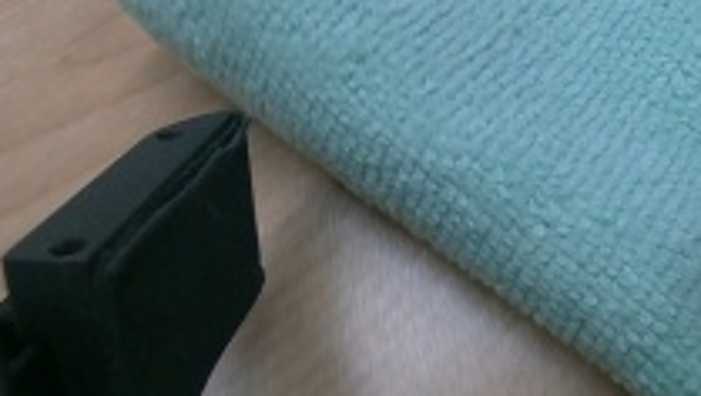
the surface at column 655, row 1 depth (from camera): 4.0 in.
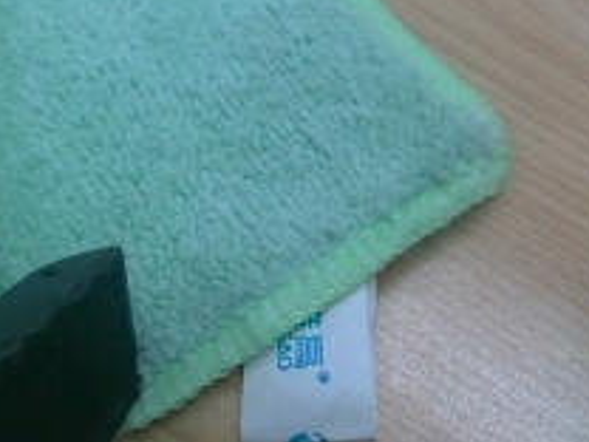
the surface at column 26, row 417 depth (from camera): 2.6 in.
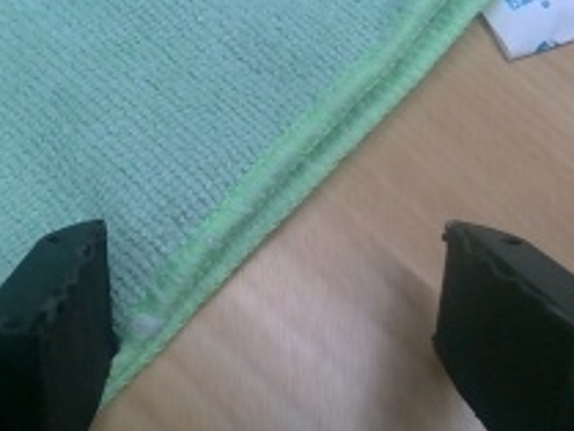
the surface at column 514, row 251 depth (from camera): 3.3 in.
